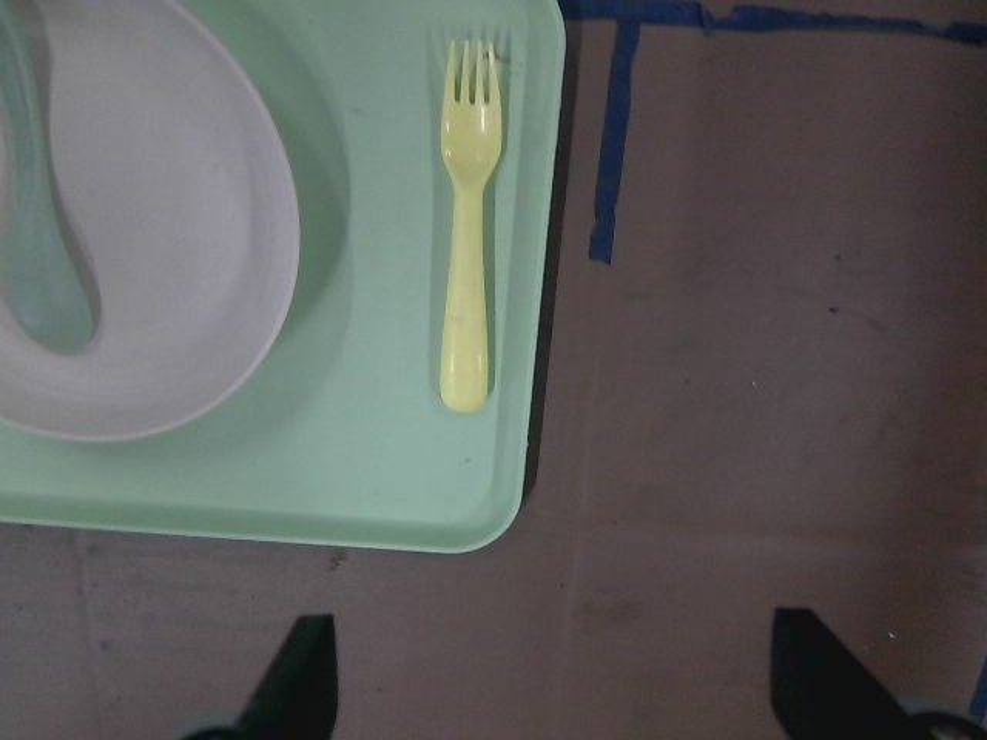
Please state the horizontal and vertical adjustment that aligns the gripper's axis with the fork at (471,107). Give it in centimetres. left by 2.3; up by 15.4
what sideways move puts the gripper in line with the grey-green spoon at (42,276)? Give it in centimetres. left by 20.9
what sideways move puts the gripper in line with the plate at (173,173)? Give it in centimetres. left by 15.1
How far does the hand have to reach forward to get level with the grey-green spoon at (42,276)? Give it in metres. 0.156
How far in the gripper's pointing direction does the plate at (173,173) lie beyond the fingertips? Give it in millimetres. 157
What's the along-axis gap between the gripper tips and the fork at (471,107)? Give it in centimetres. 14.8
